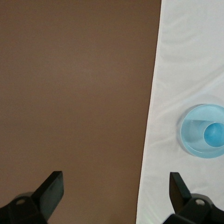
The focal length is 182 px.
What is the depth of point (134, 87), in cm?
61.1
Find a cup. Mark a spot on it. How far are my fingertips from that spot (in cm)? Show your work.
Where the fingertips would meet: pixel (116, 182), depth ≈ 16.4 cm
Cup: pixel (216, 134), depth ≈ 55.3 cm
Forward = object depth - fingertip depth = 55.3 - 16.4 = 38.9 cm
Right of the fingertips ≈ 28.5 cm
Down from the fingertips ≈ 0.1 cm
Total distance = sqrt(forward^2 + right^2 + down^2) = sqrt(38.9^2 + 28.5^2 + 0.1^2) = 48.2 cm
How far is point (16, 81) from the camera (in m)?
0.640
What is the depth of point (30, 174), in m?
0.683
